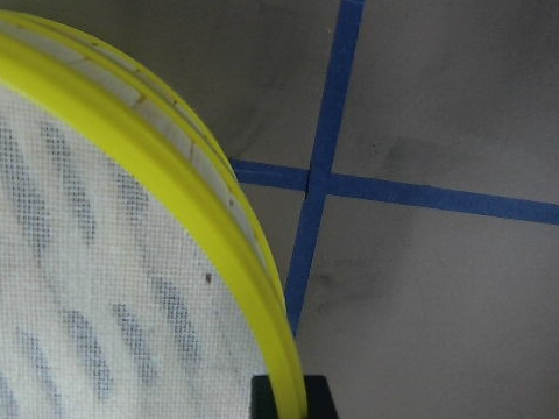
Point to the white cloth liner, then give the depth in centimeters.

(1, 281), 19.7cm

